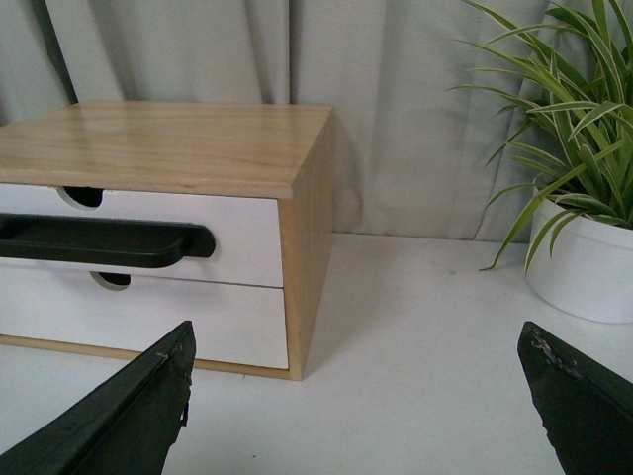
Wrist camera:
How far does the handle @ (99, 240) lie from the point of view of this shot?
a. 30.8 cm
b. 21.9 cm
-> a
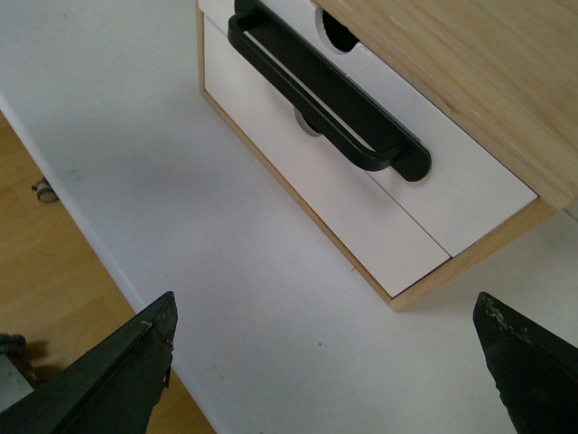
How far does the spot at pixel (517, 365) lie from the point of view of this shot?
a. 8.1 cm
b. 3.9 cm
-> a
